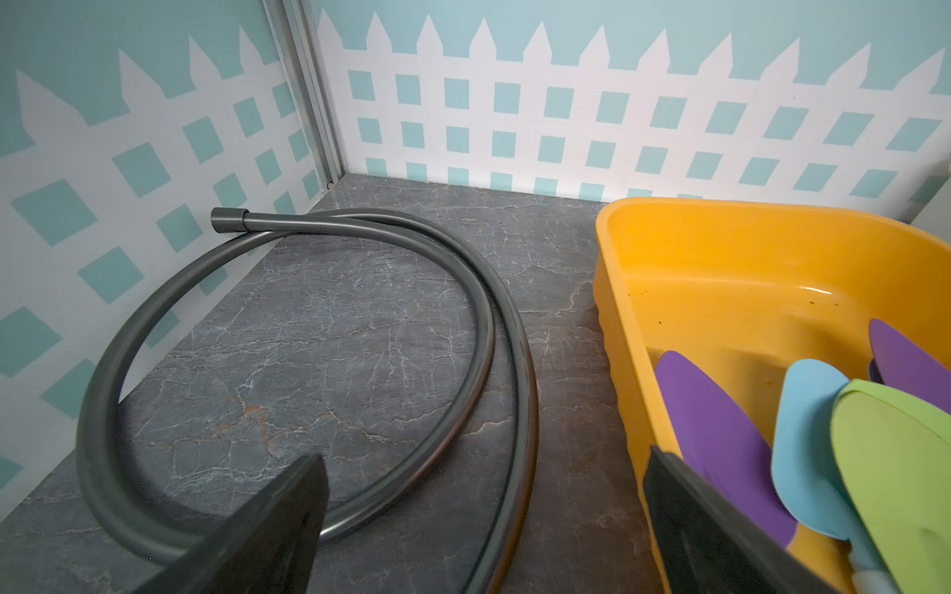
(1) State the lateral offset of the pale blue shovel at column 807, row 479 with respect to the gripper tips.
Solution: 171mm right
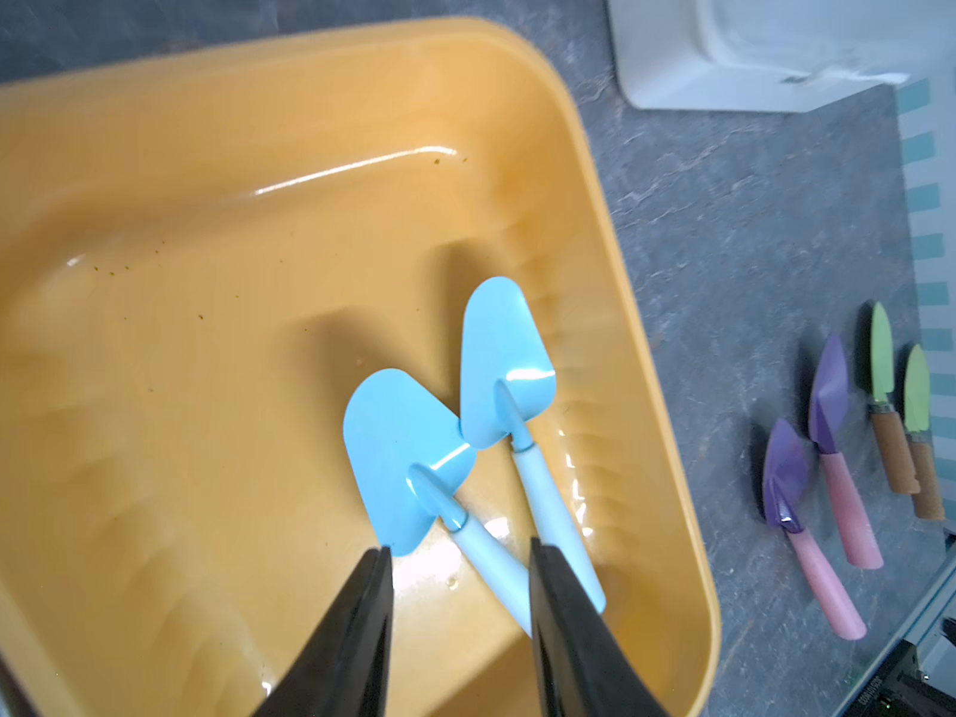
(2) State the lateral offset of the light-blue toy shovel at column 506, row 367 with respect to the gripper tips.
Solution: 32mm right
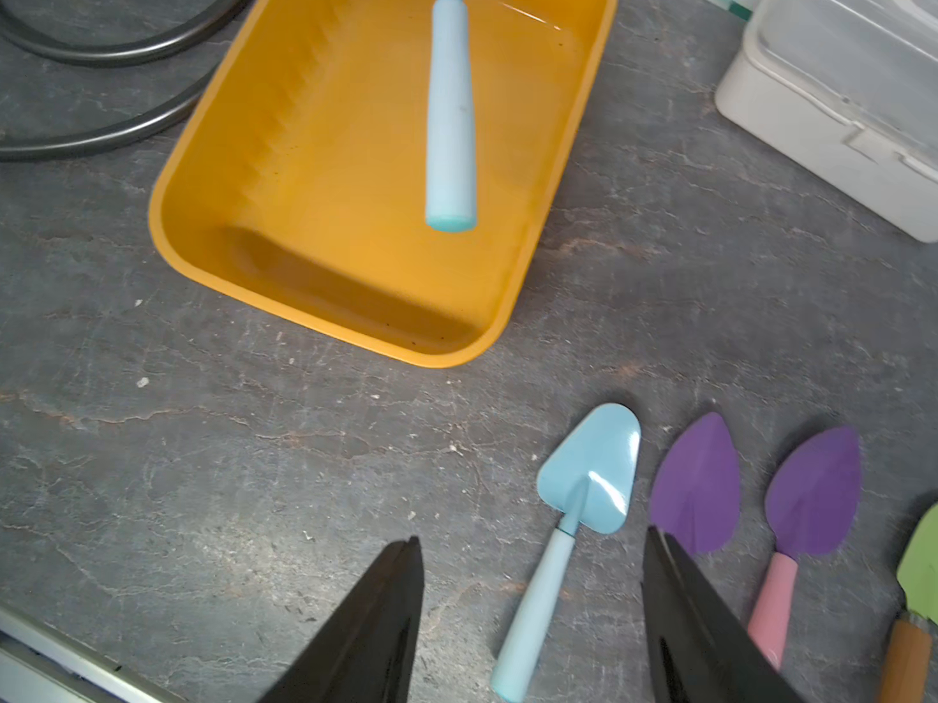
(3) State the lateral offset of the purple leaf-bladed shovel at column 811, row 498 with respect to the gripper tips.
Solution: 233mm right
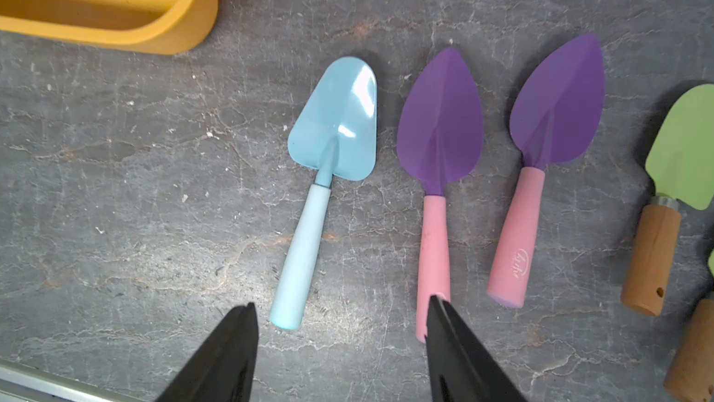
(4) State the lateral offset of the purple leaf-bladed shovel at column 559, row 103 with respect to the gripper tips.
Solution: 187mm right
